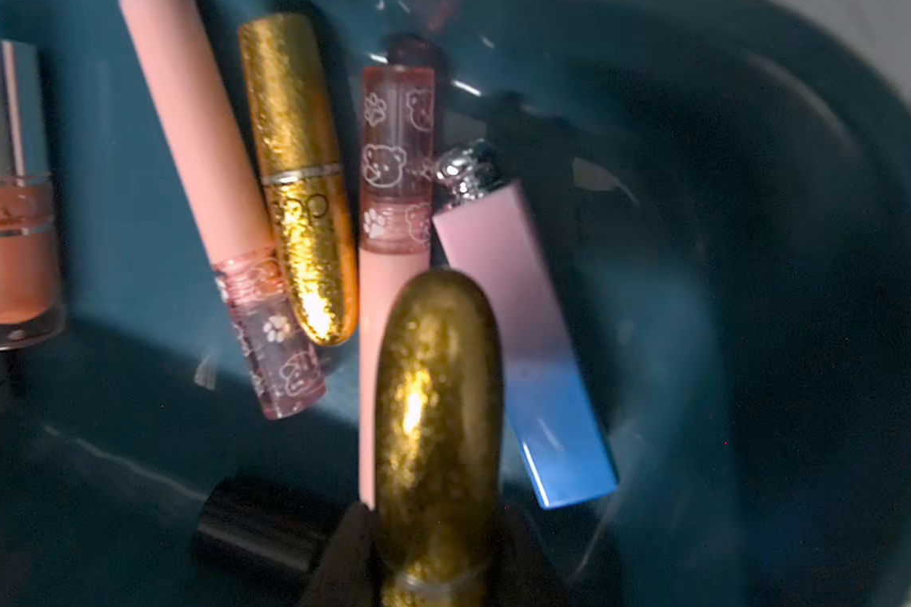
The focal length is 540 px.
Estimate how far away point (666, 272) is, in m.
0.130
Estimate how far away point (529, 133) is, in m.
0.131
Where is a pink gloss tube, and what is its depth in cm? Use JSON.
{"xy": [159, 8], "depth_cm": 12.2}
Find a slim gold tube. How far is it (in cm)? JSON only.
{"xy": [303, 194], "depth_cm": 12.3}
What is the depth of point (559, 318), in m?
0.118
